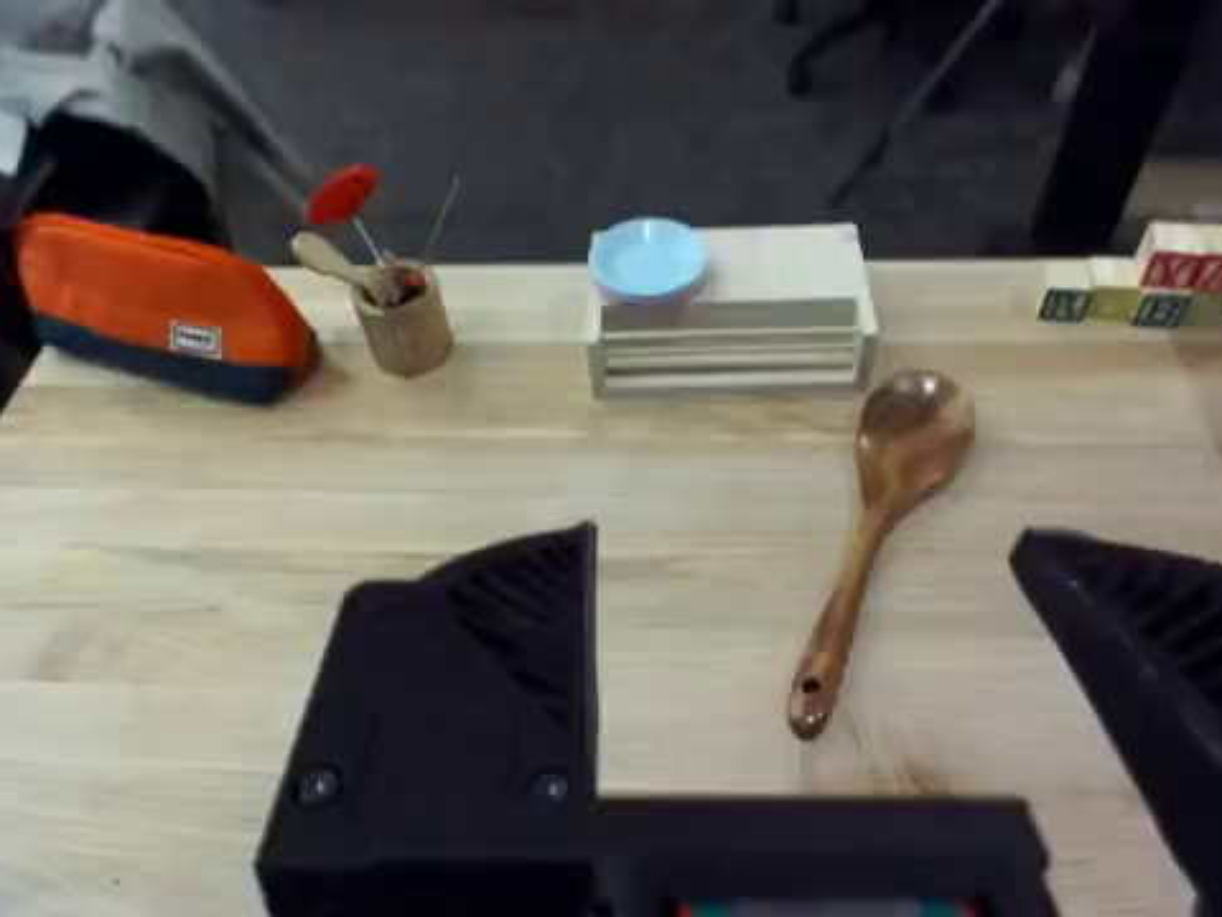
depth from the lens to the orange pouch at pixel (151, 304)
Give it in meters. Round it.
0.63 m
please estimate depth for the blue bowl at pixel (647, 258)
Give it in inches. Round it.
24 in
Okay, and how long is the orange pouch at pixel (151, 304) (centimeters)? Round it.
23 cm
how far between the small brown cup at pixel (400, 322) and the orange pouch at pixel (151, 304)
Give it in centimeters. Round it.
17 cm
